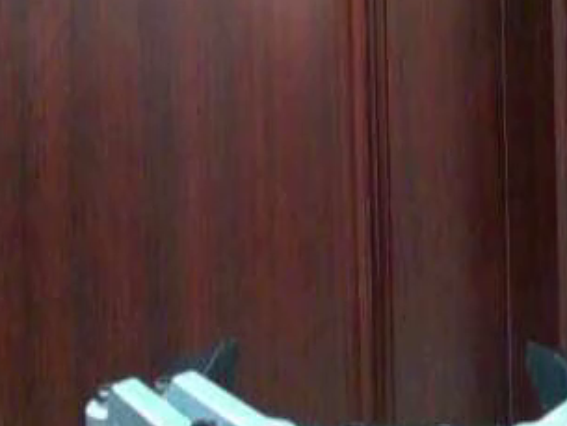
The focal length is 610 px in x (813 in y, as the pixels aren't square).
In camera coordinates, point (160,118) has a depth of 53.0cm.
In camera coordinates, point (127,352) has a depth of 53.9cm.
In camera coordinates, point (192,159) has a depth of 53.4cm.
